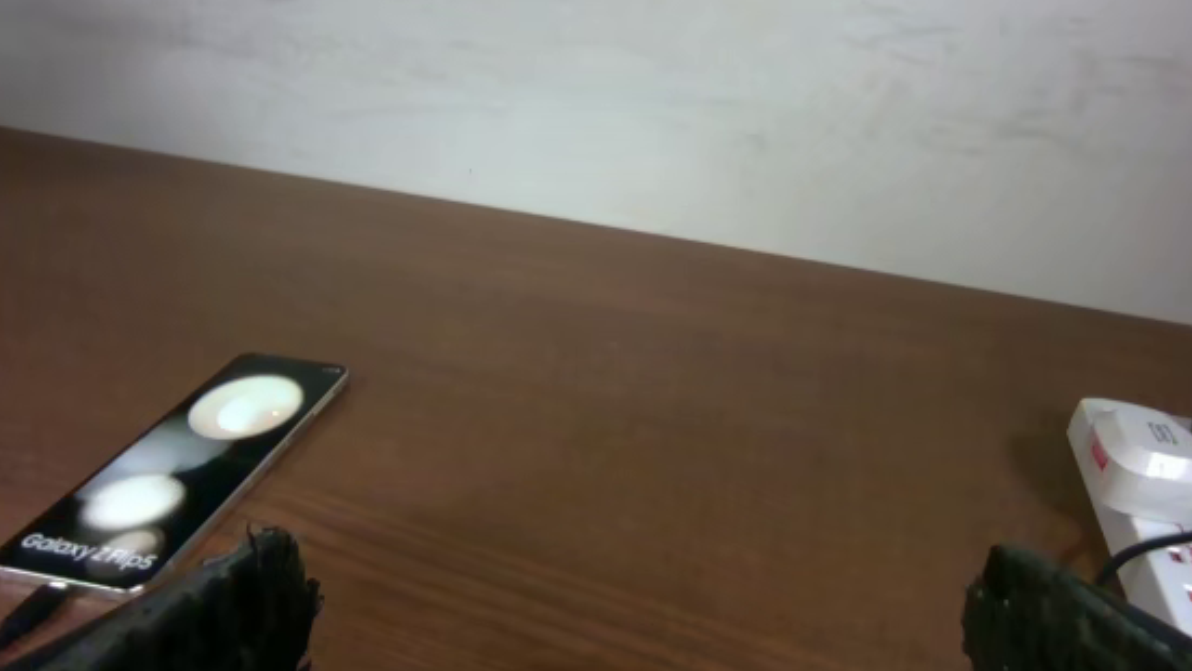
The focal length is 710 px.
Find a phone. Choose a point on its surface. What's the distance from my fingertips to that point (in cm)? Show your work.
Where the fingertips would meet: pixel (645, 571), depth ≈ 9.5 cm
Phone: pixel (113, 533), depth ≈ 30.3 cm
Ahead = object depth - fingertip depth = 30.3 - 9.5 = 20.8 cm
Right of the fingertips ≈ -23.3 cm
Down from the fingertips ≈ 6.1 cm
Straight-line distance = sqrt(ahead^2 + right^2 + down^2) = sqrt(20.8^2 + (-23.3)^2 + 6.1^2) = 31.8 cm
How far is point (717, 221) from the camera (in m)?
0.632
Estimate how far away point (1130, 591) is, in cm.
31.3
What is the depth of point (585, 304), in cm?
52.6
